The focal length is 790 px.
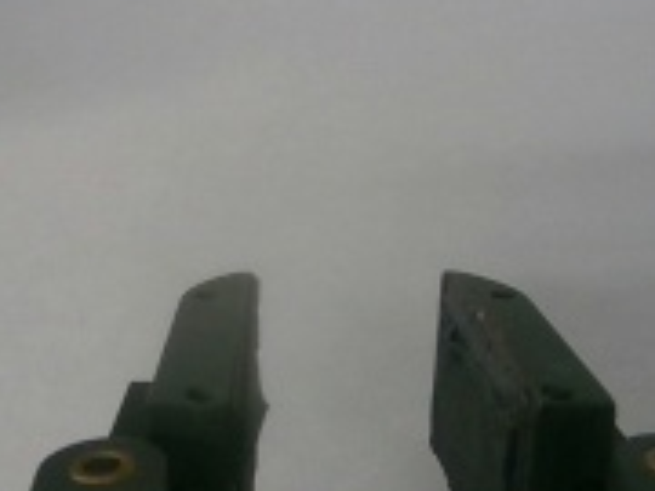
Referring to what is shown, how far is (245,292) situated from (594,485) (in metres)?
0.045

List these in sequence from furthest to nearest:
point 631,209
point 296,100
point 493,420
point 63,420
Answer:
point 296,100, point 63,420, point 631,209, point 493,420

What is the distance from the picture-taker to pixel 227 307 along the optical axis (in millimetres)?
92

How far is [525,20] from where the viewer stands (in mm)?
181

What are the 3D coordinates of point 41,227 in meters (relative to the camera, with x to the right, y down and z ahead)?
(-0.077, -0.005, 0.209)

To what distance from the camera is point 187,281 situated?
17.6 centimetres

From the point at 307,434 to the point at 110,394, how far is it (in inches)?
1.93

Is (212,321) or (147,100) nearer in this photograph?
(212,321)

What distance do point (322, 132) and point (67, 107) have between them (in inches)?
3.70

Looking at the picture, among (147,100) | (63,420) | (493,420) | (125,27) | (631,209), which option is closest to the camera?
(493,420)

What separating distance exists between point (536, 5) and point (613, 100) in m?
0.036

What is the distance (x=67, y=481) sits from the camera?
0.214 feet

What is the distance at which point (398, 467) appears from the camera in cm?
13.3

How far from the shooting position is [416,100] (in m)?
0.180

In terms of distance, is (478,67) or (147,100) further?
(147,100)

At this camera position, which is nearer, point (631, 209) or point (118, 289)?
point (631, 209)

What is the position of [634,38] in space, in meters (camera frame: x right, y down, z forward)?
(0.062, -0.042, 0.166)

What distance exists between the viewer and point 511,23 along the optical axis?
0.597 feet

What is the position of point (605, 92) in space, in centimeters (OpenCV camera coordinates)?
(5.4, -3.0, 16.1)

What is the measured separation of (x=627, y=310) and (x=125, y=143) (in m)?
0.138

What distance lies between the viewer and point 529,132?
6.39 inches

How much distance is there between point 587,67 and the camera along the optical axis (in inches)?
6.55
